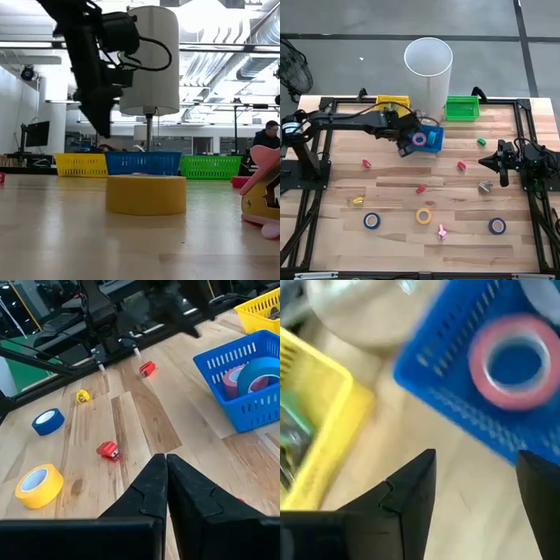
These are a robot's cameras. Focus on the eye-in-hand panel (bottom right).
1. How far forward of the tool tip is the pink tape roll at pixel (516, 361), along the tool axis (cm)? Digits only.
7.9
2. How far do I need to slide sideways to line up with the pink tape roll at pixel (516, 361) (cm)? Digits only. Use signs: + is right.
3.2
